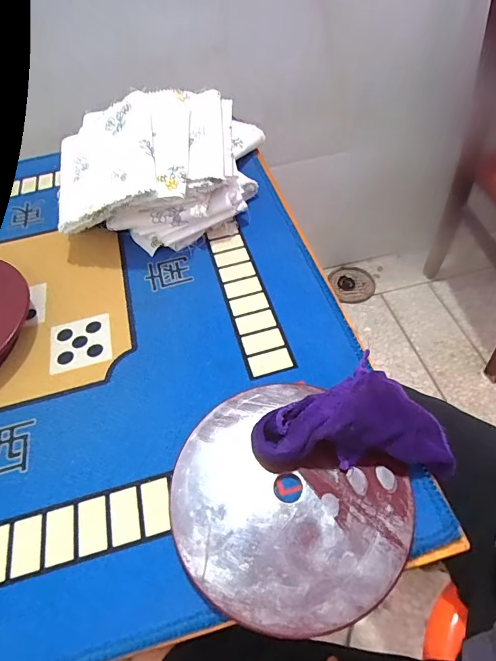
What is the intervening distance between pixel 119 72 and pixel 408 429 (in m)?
0.913

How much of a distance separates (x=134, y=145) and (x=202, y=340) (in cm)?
23.0

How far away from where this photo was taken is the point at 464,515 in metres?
0.406

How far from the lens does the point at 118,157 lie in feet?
1.505

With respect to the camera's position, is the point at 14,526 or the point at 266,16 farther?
the point at 266,16

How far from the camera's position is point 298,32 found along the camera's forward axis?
855 mm

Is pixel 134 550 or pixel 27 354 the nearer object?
pixel 134 550

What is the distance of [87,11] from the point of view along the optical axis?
74.5 cm

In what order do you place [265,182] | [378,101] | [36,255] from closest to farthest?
1. [36,255]
2. [265,182]
3. [378,101]

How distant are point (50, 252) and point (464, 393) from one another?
0.996 meters

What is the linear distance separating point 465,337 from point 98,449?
3.494 ft

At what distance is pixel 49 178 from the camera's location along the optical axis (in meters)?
0.624

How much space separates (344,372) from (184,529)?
191mm

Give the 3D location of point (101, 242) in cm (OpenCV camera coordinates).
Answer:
(-18.7, -11.2, 51.8)

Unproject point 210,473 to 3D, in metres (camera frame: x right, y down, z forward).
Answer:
(-0.030, 0.116, 0.329)

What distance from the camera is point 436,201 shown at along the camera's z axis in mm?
1283

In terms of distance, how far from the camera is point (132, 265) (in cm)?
49.4

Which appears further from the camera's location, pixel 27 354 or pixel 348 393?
pixel 27 354

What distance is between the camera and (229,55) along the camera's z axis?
876 millimetres

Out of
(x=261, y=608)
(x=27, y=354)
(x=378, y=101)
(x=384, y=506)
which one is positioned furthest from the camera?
(x=378, y=101)

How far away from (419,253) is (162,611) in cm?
135.4

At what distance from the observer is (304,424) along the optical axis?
1.035 feet

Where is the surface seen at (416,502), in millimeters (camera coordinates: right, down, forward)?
(128, 131, 308)
